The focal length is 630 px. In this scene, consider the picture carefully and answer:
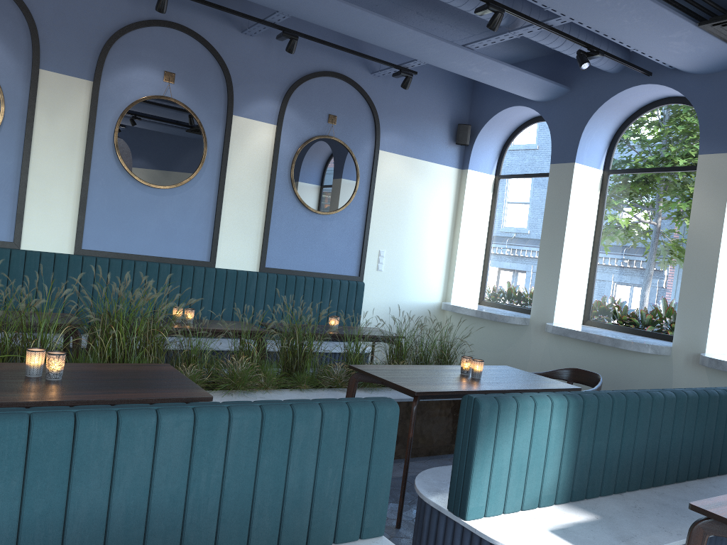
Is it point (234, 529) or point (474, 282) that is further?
point (474, 282)

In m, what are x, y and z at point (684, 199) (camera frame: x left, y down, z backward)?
(-3.08, -0.70, -6.03)

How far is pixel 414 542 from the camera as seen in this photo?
9.49 ft

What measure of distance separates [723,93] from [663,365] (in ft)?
7.81

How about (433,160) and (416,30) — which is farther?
(433,160)

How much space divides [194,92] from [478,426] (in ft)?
15.4

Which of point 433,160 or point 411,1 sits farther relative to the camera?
point 433,160

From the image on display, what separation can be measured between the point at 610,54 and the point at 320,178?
308 centimetres

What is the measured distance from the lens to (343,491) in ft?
7.19

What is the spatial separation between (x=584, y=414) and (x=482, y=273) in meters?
5.33

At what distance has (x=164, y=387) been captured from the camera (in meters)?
2.88

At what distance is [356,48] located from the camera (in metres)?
6.96

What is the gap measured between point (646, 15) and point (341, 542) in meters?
4.17

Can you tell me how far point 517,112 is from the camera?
24.7 feet

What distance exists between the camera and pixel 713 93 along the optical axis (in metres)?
5.39

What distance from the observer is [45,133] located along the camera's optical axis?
5365mm

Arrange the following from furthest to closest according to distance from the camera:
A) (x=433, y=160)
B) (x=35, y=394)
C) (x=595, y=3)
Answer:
(x=433, y=160)
(x=595, y=3)
(x=35, y=394)

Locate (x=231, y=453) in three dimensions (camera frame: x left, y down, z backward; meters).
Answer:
(0.41, 0.56, -1.94)

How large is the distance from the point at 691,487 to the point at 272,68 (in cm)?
520

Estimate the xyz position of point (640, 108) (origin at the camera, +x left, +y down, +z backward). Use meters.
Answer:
(-2.85, -1.68, -6.48)

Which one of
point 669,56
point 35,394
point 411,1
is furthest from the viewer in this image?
point 411,1

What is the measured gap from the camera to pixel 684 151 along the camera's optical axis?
6074 mm

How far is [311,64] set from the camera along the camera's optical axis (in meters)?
6.67
